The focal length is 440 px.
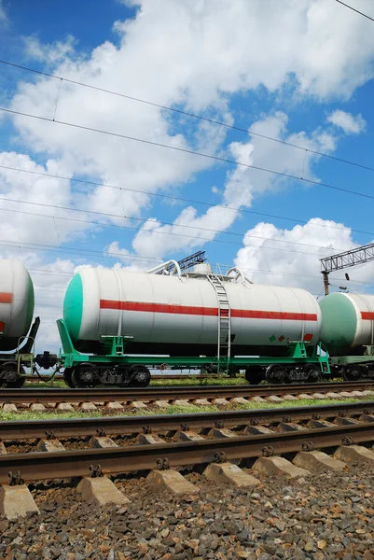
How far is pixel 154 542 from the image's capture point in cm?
350

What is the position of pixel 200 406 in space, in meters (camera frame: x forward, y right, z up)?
(10.76, 0.32, -3.12)

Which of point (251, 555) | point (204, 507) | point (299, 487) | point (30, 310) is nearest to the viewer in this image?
point (251, 555)

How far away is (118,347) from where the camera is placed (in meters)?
13.9

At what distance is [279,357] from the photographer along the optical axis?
17578 mm

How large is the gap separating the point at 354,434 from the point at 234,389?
637 cm

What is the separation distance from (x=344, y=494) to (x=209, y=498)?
1533 mm

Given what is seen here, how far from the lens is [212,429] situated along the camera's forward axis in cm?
714

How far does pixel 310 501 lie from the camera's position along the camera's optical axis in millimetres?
4484

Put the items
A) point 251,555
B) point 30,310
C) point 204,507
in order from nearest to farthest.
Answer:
1. point 251,555
2. point 204,507
3. point 30,310

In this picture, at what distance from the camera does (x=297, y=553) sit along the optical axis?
3.42m

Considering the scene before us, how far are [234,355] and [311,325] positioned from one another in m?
3.62

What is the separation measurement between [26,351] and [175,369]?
494 cm

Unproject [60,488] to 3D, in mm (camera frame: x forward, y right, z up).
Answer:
(4762, -1385, -2277)

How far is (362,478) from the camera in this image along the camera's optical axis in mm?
5453

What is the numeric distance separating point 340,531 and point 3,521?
2.94 meters

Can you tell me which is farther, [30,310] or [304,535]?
[30,310]

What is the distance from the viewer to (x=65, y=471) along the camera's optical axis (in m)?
4.88

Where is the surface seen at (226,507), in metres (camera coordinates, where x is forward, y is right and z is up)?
(4.25, 0.38, -2.21)

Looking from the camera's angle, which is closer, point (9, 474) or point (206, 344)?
point (9, 474)

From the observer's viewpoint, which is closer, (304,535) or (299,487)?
(304,535)

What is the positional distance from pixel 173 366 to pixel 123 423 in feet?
27.1

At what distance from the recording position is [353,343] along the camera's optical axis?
19.8 metres
